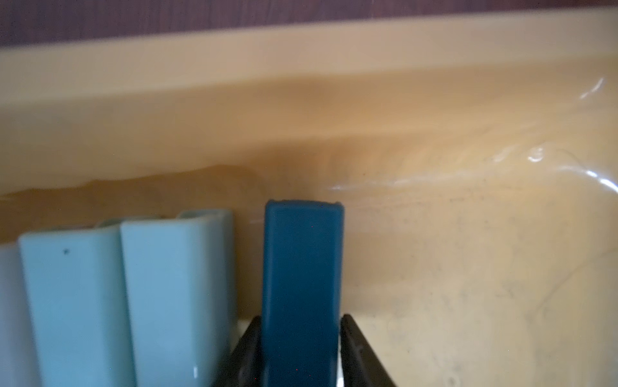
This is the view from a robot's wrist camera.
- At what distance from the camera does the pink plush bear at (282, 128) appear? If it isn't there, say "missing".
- missing
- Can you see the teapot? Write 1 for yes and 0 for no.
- 0
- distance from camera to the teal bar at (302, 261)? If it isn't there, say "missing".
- 0.078 metres
